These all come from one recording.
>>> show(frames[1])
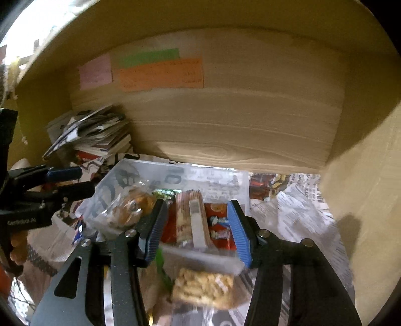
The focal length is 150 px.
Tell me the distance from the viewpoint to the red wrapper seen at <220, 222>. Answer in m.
The distance from the camera to the red wrapper seen at <220, 222> comes out to 0.215 m.

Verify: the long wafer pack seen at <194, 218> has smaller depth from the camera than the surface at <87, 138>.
Yes

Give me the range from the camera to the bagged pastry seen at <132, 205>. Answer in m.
The bagged pastry seen at <132, 205> sits 0.206 m from the camera.

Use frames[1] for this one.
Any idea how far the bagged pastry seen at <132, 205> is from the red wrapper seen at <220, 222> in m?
distance from the bagged pastry seen at <132, 205> to the red wrapper seen at <220, 222> is roughly 0.132 m

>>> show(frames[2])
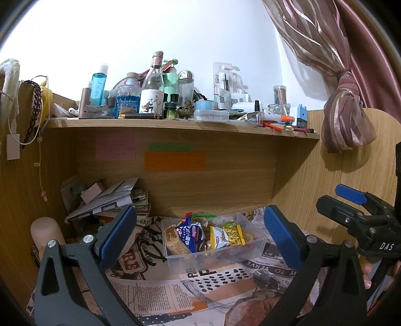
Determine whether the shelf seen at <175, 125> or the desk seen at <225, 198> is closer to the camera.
The nearer to the camera, of the shelf seen at <175, 125> and the desk seen at <225, 198>, is the shelf.

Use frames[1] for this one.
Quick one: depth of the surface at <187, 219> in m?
The z-distance from the camera to the surface at <187, 219> is 0.209 m.

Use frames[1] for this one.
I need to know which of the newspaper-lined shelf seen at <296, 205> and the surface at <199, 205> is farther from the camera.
As for the newspaper-lined shelf seen at <296, 205> and the surface at <199, 205>, the farther away is the newspaper-lined shelf seen at <296, 205>.

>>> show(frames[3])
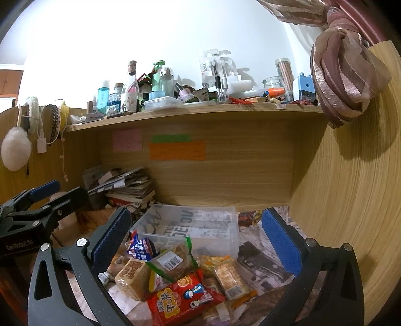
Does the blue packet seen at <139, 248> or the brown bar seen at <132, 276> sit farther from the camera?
Of the blue packet seen at <139, 248> and the brown bar seen at <132, 276>, the one farther from the camera is the blue packet.

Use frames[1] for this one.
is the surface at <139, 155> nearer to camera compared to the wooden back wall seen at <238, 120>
No

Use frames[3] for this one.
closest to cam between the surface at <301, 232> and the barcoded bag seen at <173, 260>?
Of the two, the surface at <301, 232> and the barcoded bag seen at <173, 260>, the one nearest the camera is the barcoded bag seen at <173, 260>.

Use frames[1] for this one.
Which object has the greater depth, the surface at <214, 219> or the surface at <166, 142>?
For the surface at <214, 219> versus the surface at <166, 142>, the deeper object is the surface at <166, 142>.

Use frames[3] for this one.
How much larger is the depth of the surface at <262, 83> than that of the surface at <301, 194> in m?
The surface at <262, 83> sits deeper in the scene than the surface at <301, 194>, by 0.059 m.

